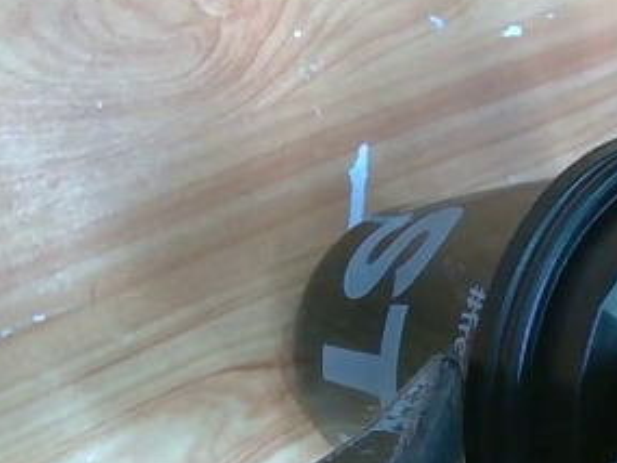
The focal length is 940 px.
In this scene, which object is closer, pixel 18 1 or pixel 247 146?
pixel 18 1

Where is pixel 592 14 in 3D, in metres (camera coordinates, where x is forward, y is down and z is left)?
(0.270, -0.065, -0.083)

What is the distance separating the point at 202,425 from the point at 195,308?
2.6cm

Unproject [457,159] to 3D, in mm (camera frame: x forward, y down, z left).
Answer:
(246, -19, -39)

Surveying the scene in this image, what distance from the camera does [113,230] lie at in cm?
20.3

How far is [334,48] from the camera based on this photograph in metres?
0.23

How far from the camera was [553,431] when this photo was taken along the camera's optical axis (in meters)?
0.13

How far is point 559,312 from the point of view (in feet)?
0.44

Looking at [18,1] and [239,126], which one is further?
[239,126]

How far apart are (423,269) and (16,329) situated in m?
0.08

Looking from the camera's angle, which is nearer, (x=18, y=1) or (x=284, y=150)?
(x=18, y=1)

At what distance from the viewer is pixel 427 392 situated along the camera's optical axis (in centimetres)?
12.3

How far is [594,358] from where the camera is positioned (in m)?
0.13

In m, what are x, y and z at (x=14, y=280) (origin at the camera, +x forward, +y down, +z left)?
(0.194, 0.009, 0.053)

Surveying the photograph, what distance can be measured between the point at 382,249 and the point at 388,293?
16 mm

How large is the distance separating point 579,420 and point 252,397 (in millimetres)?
102

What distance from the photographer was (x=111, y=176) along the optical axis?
7.96 inches

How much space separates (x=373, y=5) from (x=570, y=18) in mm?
68

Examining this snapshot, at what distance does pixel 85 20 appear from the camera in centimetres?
19.9

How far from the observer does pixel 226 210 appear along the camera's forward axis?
0.21 meters

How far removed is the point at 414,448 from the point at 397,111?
144 millimetres
